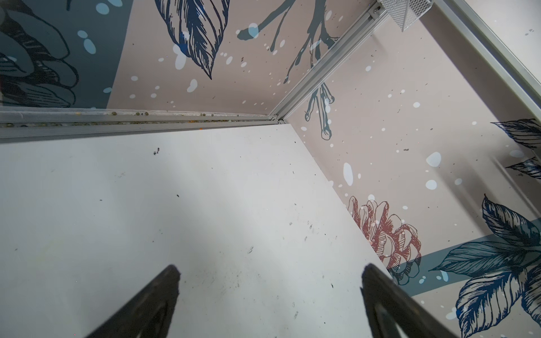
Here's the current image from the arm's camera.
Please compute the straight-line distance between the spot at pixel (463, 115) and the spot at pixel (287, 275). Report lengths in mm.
514 mm

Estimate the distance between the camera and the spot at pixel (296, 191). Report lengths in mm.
410 mm

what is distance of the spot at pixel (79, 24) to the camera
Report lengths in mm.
180 mm

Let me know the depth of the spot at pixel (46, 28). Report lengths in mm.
169 mm

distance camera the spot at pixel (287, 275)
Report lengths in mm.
275 mm

